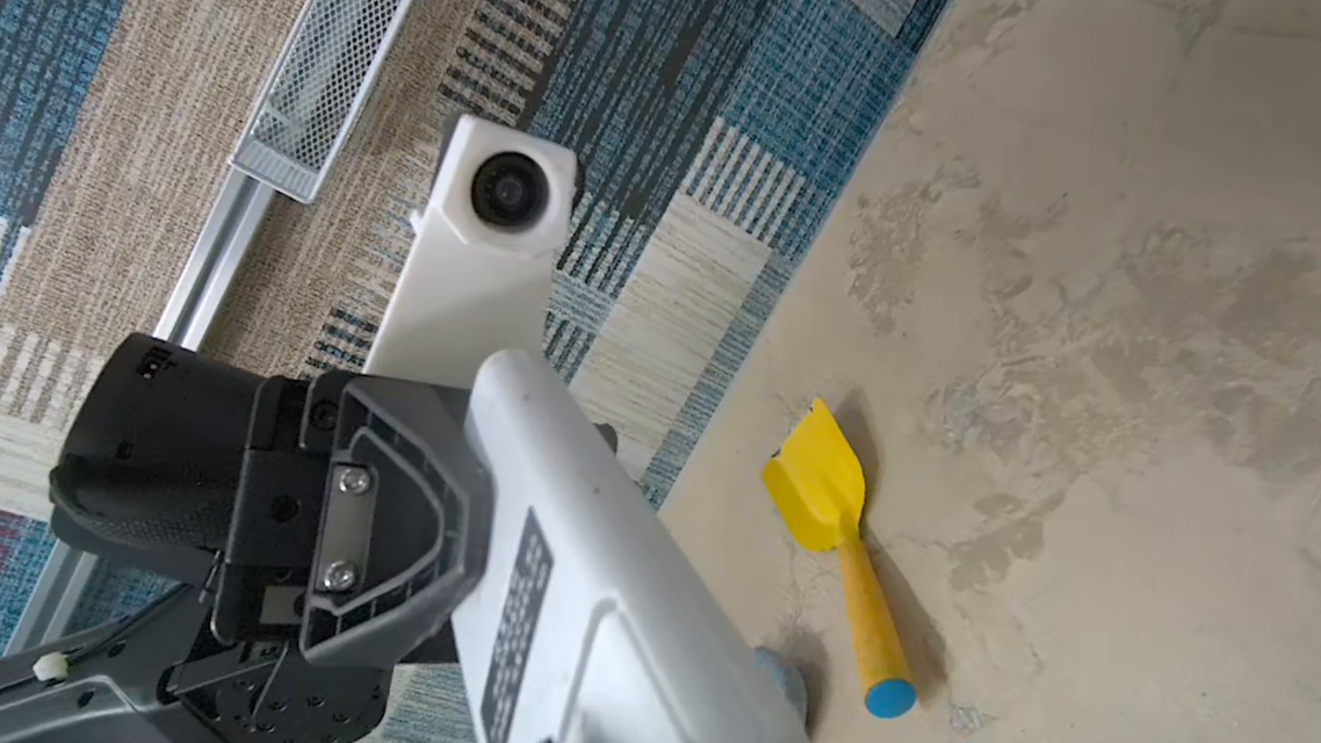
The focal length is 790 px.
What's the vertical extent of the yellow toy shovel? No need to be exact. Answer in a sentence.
It's 3 centimeters tall.
